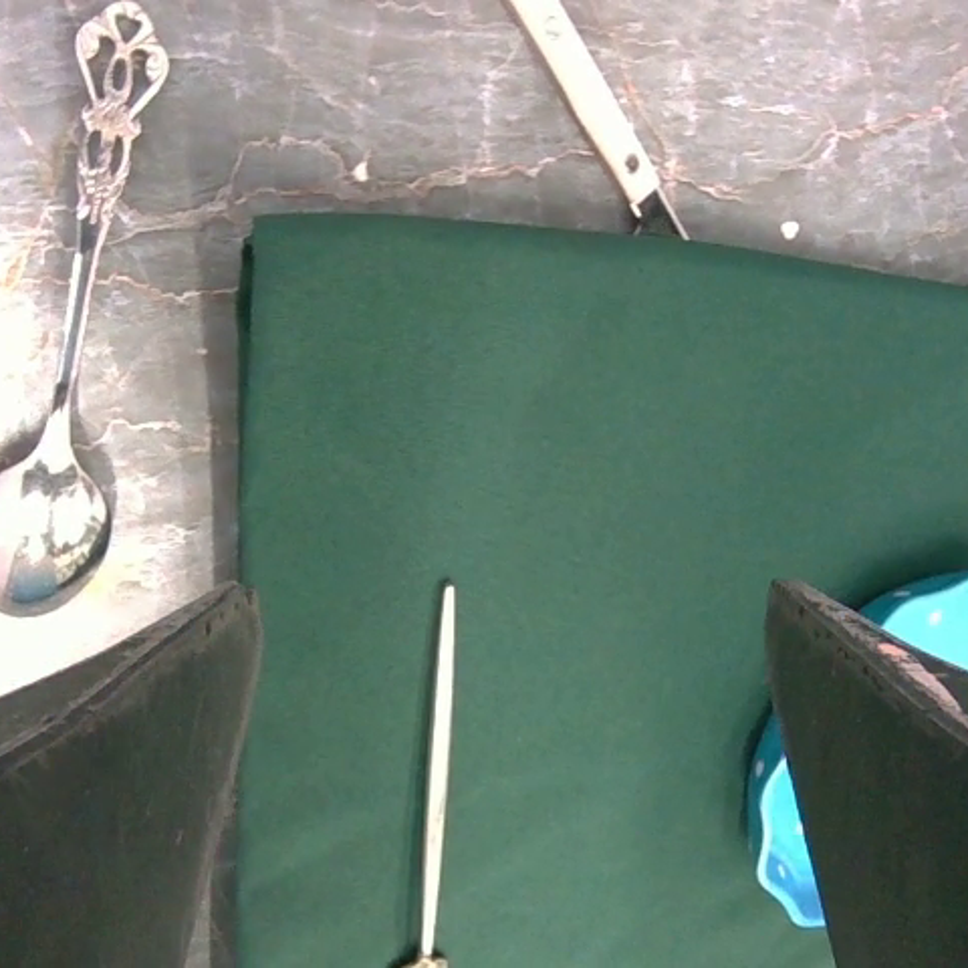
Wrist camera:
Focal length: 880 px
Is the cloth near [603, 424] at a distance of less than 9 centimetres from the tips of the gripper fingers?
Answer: no
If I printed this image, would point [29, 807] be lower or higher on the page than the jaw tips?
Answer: lower
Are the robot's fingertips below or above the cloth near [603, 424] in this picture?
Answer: below
